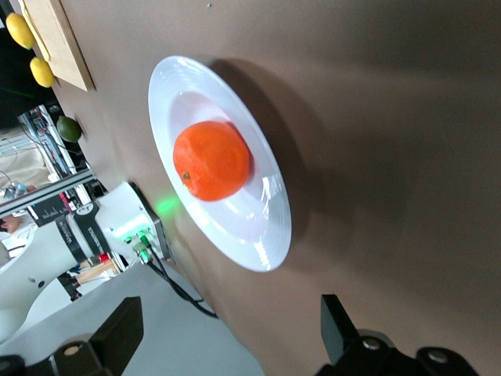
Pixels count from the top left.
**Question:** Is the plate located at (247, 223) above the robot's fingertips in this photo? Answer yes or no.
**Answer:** Yes

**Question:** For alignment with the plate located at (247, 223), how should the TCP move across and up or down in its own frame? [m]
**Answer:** Right 0.007 m / up 0.004 m

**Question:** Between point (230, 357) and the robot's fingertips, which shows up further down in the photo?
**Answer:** Point (230, 357)

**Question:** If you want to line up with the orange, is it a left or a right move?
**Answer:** Left

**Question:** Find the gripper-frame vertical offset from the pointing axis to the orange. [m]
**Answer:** Up 0.076 m

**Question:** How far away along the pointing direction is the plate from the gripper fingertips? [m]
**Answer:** 0.162 m

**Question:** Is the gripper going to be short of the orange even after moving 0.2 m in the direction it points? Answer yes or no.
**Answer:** No

